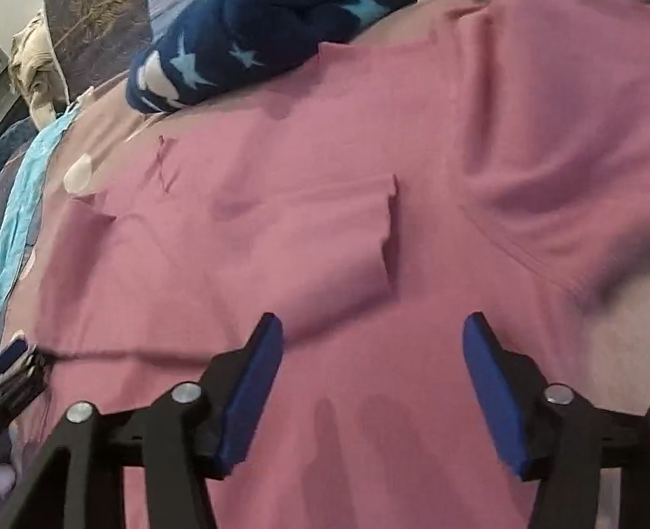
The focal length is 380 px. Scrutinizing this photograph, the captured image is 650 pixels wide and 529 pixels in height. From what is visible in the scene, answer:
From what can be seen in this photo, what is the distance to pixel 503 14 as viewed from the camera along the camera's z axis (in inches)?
4.82

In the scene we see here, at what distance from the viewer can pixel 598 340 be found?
9.9cm

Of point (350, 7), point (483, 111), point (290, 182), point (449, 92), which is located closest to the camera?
point (483, 111)

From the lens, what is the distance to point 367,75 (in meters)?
0.22

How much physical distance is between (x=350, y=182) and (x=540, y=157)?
90 millimetres

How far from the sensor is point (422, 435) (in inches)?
4.49

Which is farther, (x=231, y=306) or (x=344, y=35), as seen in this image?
(x=344, y=35)

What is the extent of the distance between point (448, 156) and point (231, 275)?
120mm

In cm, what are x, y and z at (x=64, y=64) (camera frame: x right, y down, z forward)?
(-89.7, -61.6, 93.0)

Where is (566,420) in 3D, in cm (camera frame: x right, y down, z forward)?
(4.8, 3.4, 6.3)

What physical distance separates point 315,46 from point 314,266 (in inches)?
6.83

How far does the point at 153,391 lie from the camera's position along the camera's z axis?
18.4 centimetres

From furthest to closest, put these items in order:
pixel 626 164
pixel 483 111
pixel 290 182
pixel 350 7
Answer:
1. pixel 350 7
2. pixel 290 182
3. pixel 483 111
4. pixel 626 164

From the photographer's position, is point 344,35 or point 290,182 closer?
point 290,182

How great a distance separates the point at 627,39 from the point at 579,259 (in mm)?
110

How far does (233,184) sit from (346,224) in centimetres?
9.4

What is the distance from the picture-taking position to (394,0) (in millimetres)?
277

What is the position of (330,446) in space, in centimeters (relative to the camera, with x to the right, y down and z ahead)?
(0.1, 6.5, 12.8)

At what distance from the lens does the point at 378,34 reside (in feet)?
0.80

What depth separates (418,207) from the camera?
15.4 centimetres

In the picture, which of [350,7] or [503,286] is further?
[350,7]

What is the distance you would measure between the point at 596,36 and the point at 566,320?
0.12 m

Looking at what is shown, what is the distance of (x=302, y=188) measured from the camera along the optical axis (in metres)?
0.20
